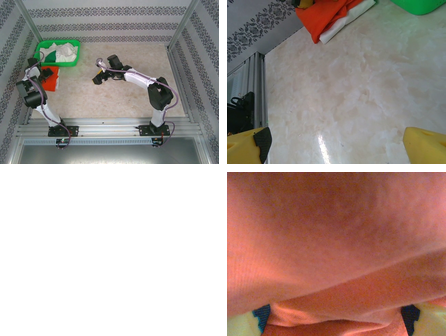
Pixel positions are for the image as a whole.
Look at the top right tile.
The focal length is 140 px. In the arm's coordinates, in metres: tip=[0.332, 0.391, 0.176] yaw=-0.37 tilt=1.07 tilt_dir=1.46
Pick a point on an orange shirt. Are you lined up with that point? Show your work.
Orange shirt: at (326, 17)
Where the gripper would land, going straight down: (379, 152)
Offset right in the image ≈ -0.071 m
Offset up in the image ≈ 0.324 m
Image right, in the arm's axes = (cos(yaw), sin(yaw)) = (cos(-0.37), sin(-0.37)) = (0.932, -0.362)
Image up, in the arm's axes = (-sin(yaw), cos(yaw)) = (0.362, 0.932)
Move = offset right · image right + offset up · image up = -0.071 · (0.932, -0.362) + 0.324 · (0.362, 0.932) = (0.051, 0.328) m
Goal = tip + move = (0.332, 0.391) + (0.051, 0.328) = (0.383, 0.719) m
Distance to move = √(0.051² + 0.328²) = 0.332 m
Lined up (within 0.02 m)? 0.332 ≥ 0.02, so no
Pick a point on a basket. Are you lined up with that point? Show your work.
Basket: at (418, 7)
Where the gripper would land, going straight down: (379, 152)
Offset right in the image ≈ 0.131 m
Offset up in the image ≈ 0.256 m
Image right, in the arm's axes = (cos(yaw), sin(yaw)) = (cos(-0.37), sin(-0.37)) = (0.932, -0.362)
Image up, in the arm's axes = (-sin(yaw), cos(yaw)) = (0.362, 0.932)
Move = offset right · image right + offset up · image up = 0.131 · (0.932, -0.362) + 0.256 · (0.362, 0.932) = (0.215, 0.191) m
Goal = tip + move = (0.332, 0.391) + (0.215, 0.191) = (0.547, 0.582) m
Distance to move = √(0.215² + 0.191²) = 0.288 m
Lined up (within 0.02 m)? 0.288 ≥ 0.02, so no
